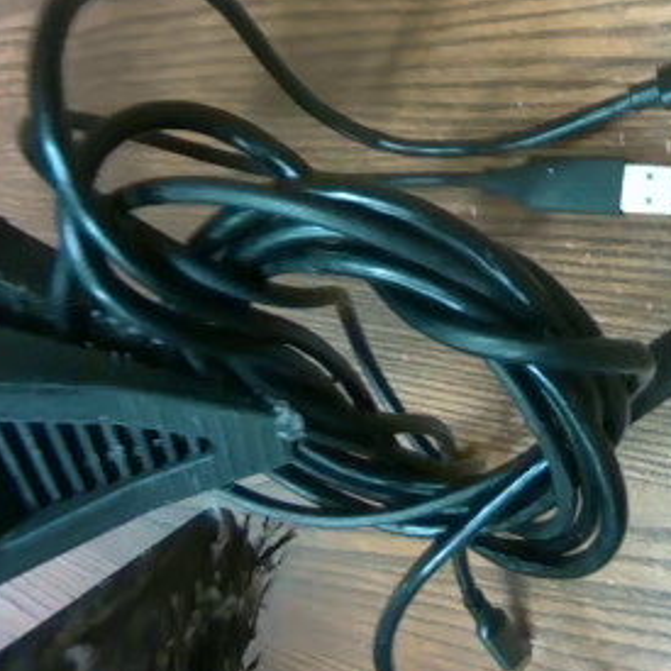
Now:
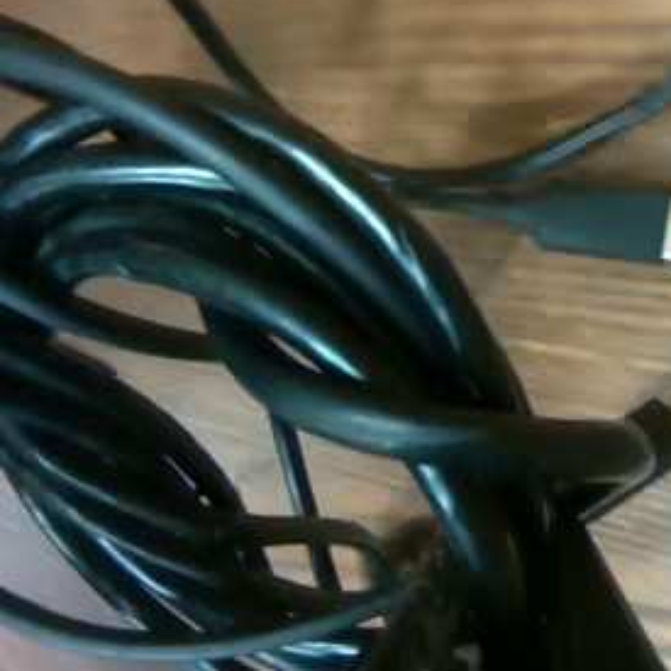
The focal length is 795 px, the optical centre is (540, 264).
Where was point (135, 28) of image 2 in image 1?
[240, 54]
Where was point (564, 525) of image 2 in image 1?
on the gripper
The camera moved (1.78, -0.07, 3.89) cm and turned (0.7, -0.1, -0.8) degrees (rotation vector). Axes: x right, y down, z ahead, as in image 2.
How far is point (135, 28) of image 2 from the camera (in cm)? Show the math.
In image 1: (240, 54)
Lens distortion: small
With the camera's turn undone = (240, 54) rotated by (-0.7, 0.1, 0.8) degrees = (245, 60)
Disparity in x = 245 - 135 = 110 px
Pixels from centre = 245 - 540 = -295 px
Depth = (focal length * move right - pixels from centre * move ahead) / disparity = (795 * 1.78 - (-295) * 3.89) / 110 = (1415.1 - (-1147.55)) / 110 = 2562.65 / 110 = 23.3 cm
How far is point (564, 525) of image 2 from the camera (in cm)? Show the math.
In image 1: it moves with the camera, so can't triangulate
Depth: about 8.7 cm
